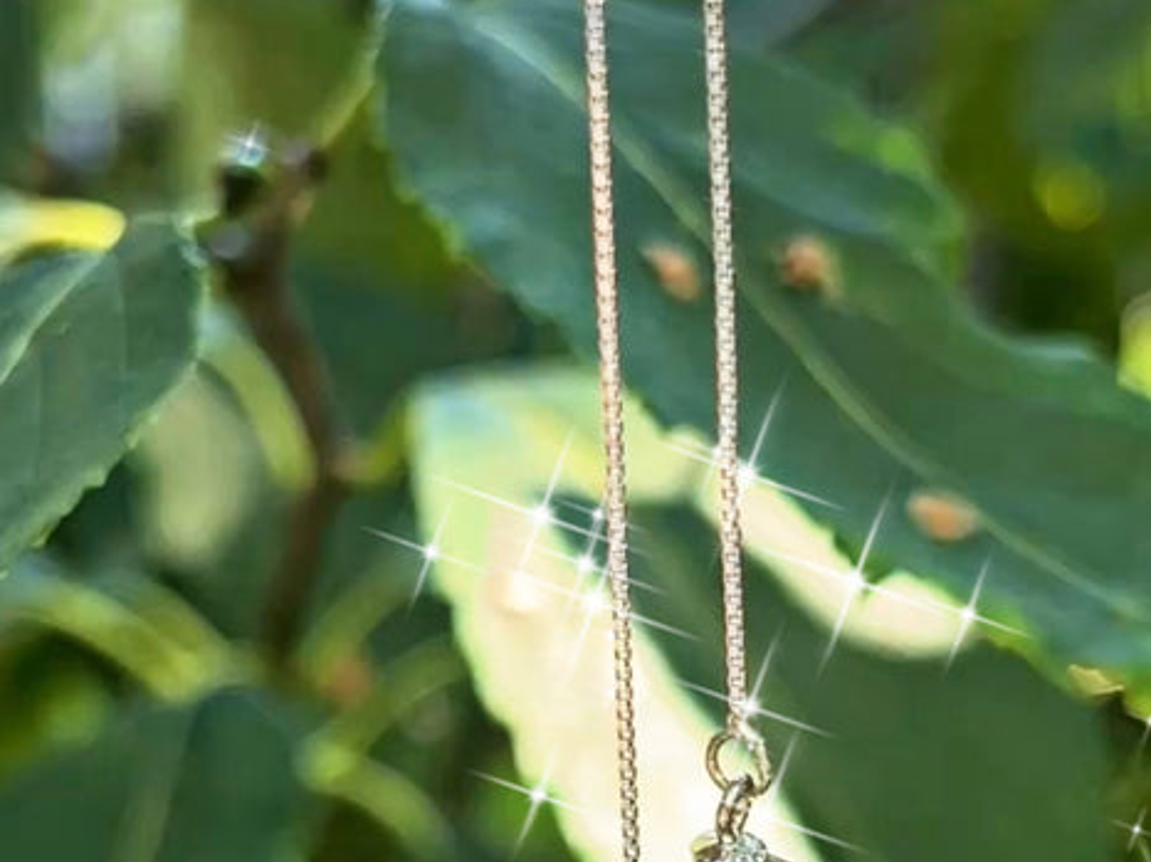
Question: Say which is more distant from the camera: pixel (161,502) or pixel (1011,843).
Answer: Pixel (161,502).

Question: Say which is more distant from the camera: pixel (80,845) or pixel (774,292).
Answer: Pixel (80,845).

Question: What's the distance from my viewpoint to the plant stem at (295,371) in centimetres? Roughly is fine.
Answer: Approx. 18 centimeters.

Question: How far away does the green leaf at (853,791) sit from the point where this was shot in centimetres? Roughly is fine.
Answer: Approx. 17 centimeters.

